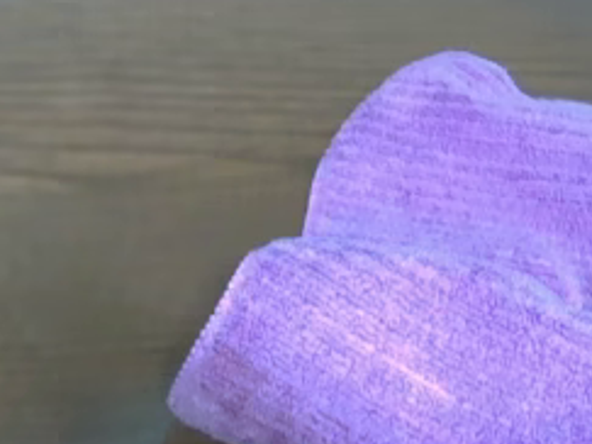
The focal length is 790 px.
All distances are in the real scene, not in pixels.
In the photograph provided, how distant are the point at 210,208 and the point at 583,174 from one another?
15.0 cm

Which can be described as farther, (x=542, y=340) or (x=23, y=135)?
(x=23, y=135)

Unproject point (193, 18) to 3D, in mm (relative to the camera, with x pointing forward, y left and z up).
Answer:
(406, 53, 102)

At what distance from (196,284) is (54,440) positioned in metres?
0.077

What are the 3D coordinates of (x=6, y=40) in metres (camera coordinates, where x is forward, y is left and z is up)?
(0.368, 0.137, 0.085)

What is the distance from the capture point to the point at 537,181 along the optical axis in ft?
1.073

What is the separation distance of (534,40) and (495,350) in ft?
0.822

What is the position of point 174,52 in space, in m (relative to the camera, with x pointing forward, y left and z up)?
(0.381, 0.059, 0.080)

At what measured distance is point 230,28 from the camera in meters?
0.404

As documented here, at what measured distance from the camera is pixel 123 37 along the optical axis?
0.384 metres

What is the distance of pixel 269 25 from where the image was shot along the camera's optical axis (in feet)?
1.348

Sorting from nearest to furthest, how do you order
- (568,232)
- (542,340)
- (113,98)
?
(542,340), (568,232), (113,98)

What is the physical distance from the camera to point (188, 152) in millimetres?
333

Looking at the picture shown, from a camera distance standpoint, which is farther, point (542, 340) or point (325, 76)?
point (325, 76)

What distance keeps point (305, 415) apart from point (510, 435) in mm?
59

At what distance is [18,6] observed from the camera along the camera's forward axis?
39.0 cm

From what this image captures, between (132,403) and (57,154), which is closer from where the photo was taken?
(132,403)

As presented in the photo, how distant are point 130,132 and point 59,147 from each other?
1.21 inches

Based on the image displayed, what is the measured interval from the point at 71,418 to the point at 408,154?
171 millimetres

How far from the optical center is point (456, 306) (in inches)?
9.55

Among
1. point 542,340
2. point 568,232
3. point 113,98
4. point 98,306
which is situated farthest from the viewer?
point 113,98

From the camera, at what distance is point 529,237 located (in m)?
0.309

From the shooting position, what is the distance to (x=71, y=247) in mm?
285
